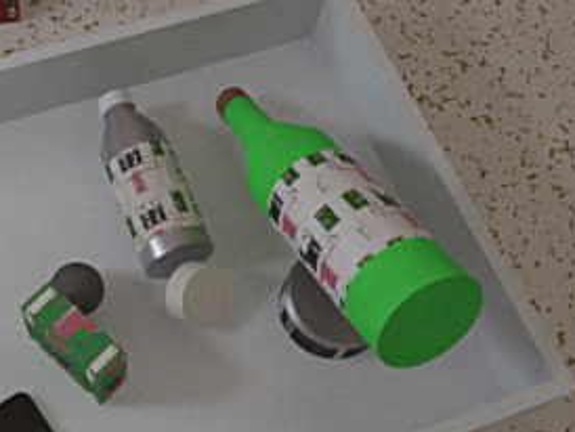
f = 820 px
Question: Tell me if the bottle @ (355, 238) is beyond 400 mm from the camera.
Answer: yes

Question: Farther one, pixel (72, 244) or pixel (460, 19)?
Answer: pixel (460, 19)

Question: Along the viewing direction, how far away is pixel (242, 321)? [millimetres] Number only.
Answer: 658

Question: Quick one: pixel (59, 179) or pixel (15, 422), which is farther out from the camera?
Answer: pixel (59, 179)

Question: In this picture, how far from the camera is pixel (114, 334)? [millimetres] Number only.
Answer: 633

